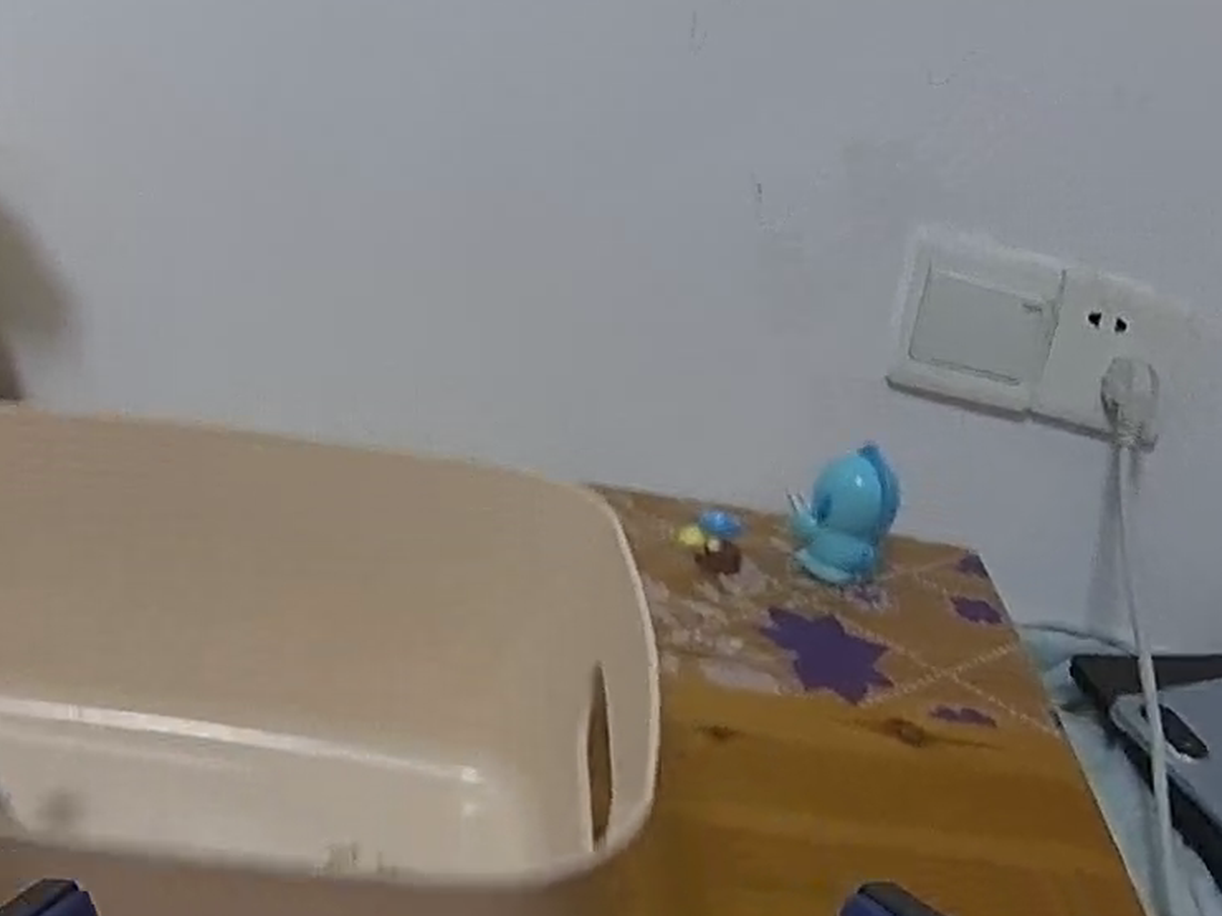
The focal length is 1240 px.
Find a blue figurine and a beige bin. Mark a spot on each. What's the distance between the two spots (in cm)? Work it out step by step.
Blue figurine: pixel (845, 513), depth ≈ 59.9 cm
Beige bin: pixel (331, 715), depth ≈ 42.8 cm
Offset across the image ≈ 24.7 cm
Depth offset = 59.9 - 42.8 = 17.1 cm
Straight-line distance = sqrt(offset across the image^2 + depth offset^2) = sqrt(24.7^2 + 17.1^2) = 30.0 cm
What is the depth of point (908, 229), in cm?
60.5
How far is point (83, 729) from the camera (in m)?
0.428
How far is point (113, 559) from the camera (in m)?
0.408
